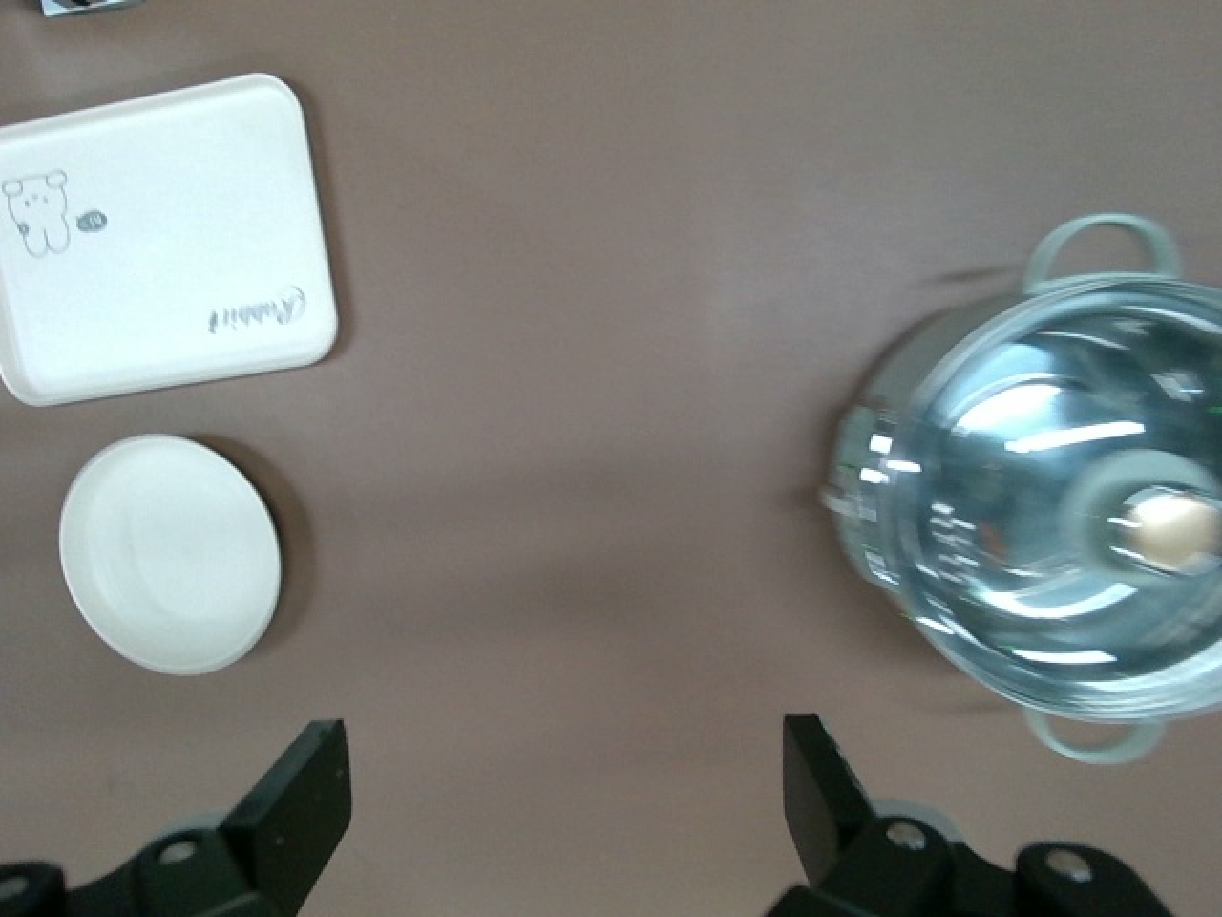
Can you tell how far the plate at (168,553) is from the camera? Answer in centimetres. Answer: 62.2 centimetres
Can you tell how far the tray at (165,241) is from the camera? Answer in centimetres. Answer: 58.4 centimetres
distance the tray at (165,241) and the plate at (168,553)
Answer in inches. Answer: 10.1 inches
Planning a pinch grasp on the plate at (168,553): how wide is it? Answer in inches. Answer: 8.1 inches
